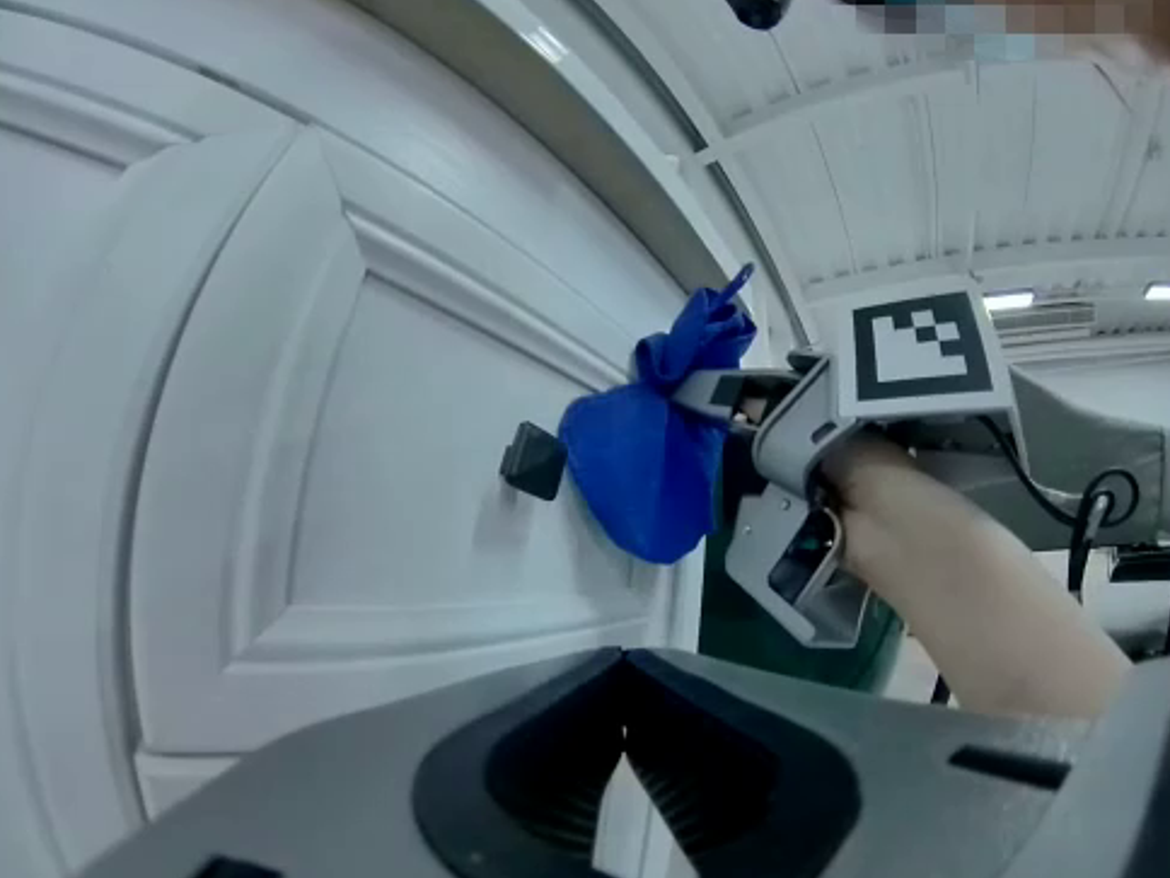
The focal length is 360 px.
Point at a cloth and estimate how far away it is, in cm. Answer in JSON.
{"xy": [653, 443], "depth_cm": 21.9}
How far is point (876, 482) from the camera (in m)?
0.131
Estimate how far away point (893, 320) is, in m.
0.122
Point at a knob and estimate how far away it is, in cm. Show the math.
Pixel: (530, 463)
Edges: (521, 492), (550, 434)
Span in the image = sqrt((550 - 521)^2 + (492 - 434)^2) = 65 px
Actual span: about 3.0 cm
Depth = focal length * actual span / span in the image = 360 * 3.0 / 65 = 16.6 cm
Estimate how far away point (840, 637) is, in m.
0.150
